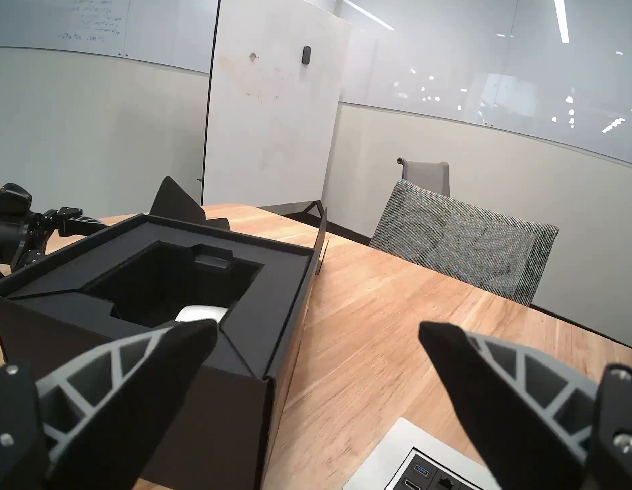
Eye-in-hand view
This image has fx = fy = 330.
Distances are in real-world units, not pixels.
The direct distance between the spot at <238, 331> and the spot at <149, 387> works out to 0.5 ft.
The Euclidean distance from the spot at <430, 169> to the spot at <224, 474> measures 5.7 ft.
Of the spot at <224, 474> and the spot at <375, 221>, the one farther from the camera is the spot at <375, 221>.
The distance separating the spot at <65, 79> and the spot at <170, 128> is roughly 2.2 ft.
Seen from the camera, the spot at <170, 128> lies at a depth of 6.5 ft.
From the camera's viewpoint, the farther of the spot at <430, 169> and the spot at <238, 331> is the spot at <430, 169>.
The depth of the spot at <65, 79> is 4.8 ft.
